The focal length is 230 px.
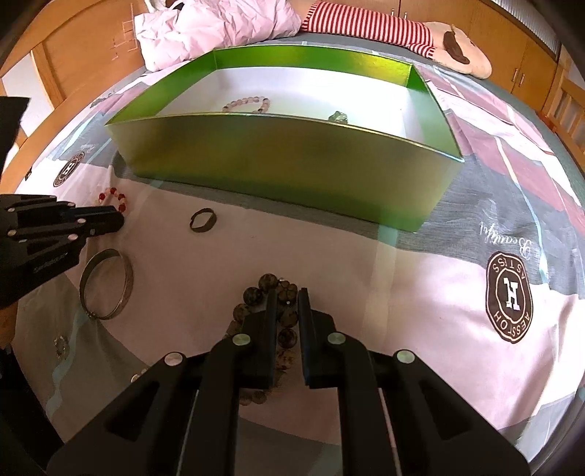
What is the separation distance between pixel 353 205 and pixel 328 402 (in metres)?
0.123

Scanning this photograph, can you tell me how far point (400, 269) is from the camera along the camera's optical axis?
0.135 meters

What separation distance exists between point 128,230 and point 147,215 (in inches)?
0.89

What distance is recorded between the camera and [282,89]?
0.263 m

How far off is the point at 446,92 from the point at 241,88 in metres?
0.423

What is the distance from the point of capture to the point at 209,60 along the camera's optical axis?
23.1 centimetres

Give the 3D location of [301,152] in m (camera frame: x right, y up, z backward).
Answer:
(0.007, 0.049, -0.120)

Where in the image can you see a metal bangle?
[108, 283]

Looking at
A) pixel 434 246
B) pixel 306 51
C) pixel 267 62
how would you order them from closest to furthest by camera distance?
1. pixel 434 246
2. pixel 306 51
3. pixel 267 62

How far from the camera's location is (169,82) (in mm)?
189

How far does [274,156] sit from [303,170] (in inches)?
0.75

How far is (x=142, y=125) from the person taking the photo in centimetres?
12.7

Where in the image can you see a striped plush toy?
[384, 29]

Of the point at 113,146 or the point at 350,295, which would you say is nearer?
the point at 350,295

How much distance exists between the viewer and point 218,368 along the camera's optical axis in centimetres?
6.1

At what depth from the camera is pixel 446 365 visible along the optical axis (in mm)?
100

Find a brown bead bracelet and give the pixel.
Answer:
(267, 282)

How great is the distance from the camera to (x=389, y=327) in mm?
117

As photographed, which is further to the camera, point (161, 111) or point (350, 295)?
point (161, 111)

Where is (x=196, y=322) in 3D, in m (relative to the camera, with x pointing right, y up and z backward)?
(-0.056, -0.051, -0.124)
